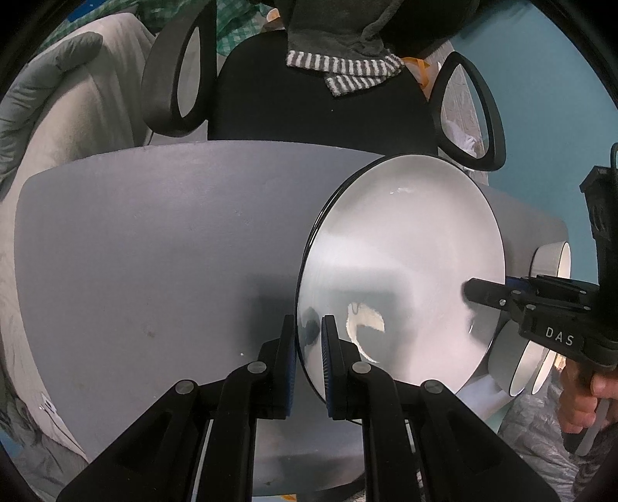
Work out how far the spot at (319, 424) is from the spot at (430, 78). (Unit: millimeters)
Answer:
around 839mm
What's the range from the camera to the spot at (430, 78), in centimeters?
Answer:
around 48.3cm
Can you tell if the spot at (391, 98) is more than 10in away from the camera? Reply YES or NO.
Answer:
YES
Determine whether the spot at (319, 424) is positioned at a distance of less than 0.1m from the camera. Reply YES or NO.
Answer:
NO
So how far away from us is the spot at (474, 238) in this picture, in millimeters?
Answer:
around 149mm
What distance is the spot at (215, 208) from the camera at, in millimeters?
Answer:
around 136mm
